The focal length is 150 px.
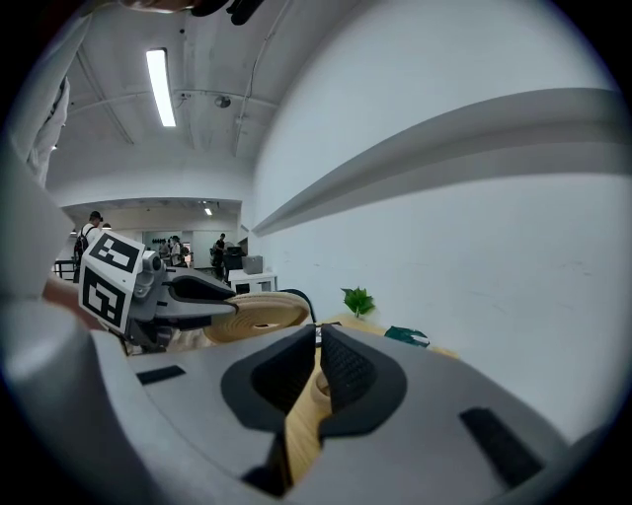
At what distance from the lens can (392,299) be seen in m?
0.61

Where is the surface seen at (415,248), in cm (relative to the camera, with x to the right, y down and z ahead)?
(37.9, -1.5, 52.6)

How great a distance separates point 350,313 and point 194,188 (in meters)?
3.78

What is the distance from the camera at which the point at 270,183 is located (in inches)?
66.39

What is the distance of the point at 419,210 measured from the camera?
0.50 meters

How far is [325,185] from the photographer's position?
0.87m

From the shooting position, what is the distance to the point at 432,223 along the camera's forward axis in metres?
0.47

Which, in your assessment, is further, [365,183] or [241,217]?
[241,217]

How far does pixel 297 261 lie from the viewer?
1.44 meters

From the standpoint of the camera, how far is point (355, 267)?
2.642ft

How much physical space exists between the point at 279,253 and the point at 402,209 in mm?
1591

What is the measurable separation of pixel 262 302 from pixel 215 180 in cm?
378.9

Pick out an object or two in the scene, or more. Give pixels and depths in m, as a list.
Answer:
- lid [263,315]: 0.221 m

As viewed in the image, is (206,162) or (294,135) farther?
(206,162)

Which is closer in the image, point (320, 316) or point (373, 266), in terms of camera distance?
point (373, 266)

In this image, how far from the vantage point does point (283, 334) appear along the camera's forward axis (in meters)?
0.09

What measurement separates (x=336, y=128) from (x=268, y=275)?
1904 millimetres

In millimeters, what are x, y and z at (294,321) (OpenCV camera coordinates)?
(-47, 139, 280)
